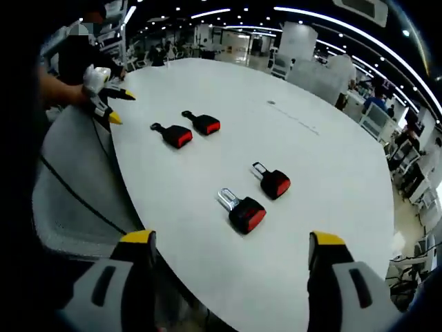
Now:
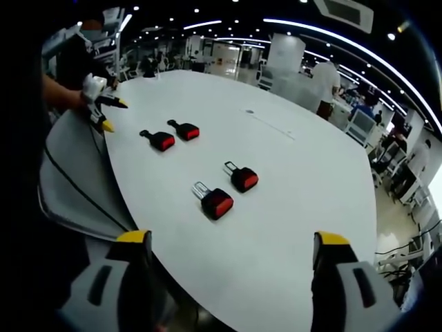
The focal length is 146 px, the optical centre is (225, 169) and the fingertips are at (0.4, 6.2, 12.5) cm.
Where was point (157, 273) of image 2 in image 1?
[170, 280]
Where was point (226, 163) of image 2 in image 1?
[254, 164]
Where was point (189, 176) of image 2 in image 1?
[212, 180]
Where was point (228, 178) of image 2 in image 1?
[256, 182]
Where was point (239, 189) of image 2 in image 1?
[271, 195]
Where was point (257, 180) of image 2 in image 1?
[289, 185]
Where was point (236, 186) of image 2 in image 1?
[266, 192]
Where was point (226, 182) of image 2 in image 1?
[254, 187]
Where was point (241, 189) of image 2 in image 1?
[272, 196]
